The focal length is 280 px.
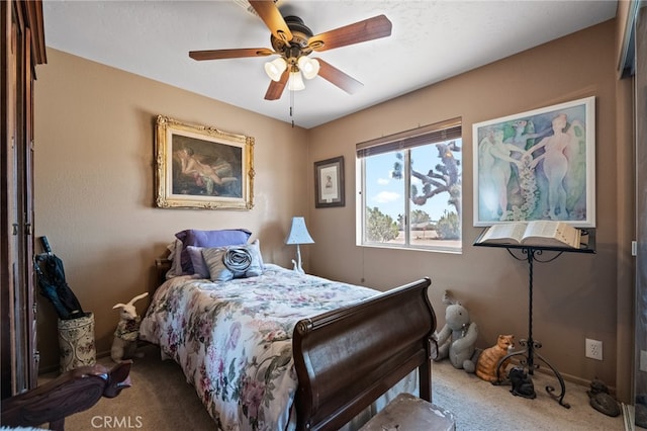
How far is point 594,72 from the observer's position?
6.46 feet

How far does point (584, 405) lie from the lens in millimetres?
1799

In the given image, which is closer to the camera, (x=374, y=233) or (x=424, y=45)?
(x=424, y=45)

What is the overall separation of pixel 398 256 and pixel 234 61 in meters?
2.46

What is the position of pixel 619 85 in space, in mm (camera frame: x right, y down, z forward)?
(1959, -861, 1854)

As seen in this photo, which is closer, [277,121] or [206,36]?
[206,36]

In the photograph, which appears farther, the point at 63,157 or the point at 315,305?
the point at 63,157

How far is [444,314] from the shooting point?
272cm

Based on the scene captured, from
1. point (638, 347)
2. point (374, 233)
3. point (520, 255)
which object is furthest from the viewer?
point (374, 233)

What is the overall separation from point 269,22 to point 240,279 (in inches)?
74.1

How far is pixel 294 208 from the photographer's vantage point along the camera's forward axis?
13.0 ft

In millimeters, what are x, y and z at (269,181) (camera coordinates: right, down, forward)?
(-707, -443, 3660)

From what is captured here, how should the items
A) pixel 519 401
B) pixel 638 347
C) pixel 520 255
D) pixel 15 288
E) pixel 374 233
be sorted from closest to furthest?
1. pixel 15 288
2. pixel 638 347
3. pixel 519 401
4. pixel 520 255
5. pixel 374 233

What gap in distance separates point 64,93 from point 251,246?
1.95 m

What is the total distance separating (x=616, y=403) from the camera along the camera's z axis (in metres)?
1.74

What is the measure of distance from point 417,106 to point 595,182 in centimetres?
162

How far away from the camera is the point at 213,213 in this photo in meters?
3.13

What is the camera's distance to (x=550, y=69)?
2.15 meters

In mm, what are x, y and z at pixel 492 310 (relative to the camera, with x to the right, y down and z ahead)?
(1450, 809, 2396)

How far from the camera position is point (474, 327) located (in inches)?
91.4

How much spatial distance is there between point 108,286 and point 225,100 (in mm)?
2206

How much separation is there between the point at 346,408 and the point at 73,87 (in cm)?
307

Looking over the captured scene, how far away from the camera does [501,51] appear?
2.26 metres
